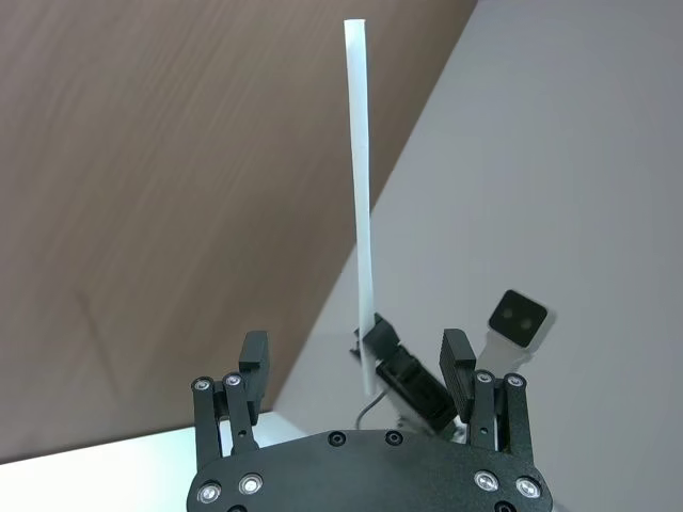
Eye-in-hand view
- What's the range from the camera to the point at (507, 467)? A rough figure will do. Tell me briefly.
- It's roughly 5 inches from the lens.
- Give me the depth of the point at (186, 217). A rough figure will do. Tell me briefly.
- Roughly 19 inches from the viewpoint.
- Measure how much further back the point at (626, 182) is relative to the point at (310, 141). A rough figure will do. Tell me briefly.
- It's 5 inches farther away.
